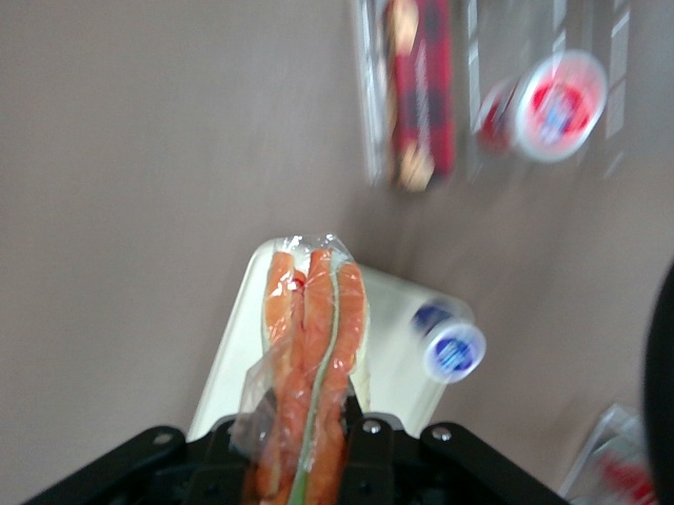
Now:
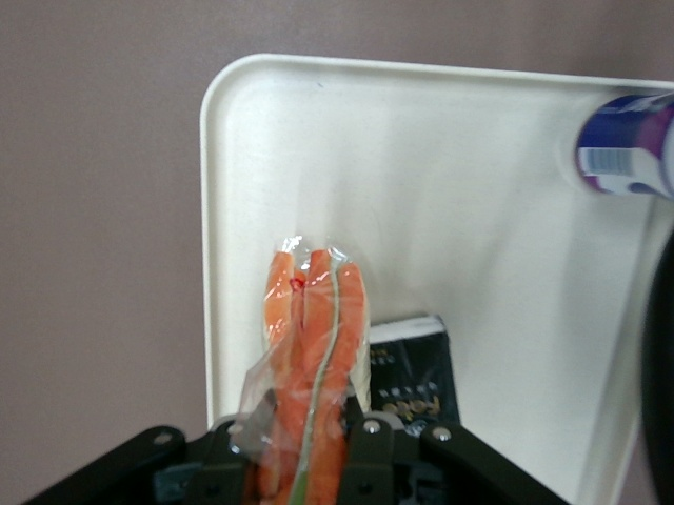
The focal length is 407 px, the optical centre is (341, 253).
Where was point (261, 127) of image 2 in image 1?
hidden
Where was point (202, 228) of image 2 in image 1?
[234, 304]
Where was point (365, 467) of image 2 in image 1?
on the gripper
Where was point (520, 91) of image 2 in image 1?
[395, 286]
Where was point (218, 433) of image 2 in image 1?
on the gripper
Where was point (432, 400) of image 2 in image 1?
hidden
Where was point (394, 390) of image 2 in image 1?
hidden
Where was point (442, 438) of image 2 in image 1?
on the gripper
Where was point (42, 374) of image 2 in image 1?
[124, 346]
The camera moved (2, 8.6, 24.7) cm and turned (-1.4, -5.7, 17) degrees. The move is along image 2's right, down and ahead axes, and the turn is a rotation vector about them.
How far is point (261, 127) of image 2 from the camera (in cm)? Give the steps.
Same point in image 1: hidden, so can't triangulate
Depth ≈ 21.2 cm
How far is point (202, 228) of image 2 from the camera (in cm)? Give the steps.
Same point in image 1: (234, 304)
Lens distortion: small
With the camera's turn undone = (234, 304) rotated by (1.4, 5.7, -17) degrees = (294, 316)
Parallax in x = 294 - 202 = 92 px
Pixels from centre = 294 - 341 = -47 px
Depth = (focal length × move right - pixels from centre × move ahead) / parallax = (407 × 2 - (-47) × 24.7) / 92 = (814 - (-1160.9)) / 92 = 1974.9 / 92 = 21.5 cm
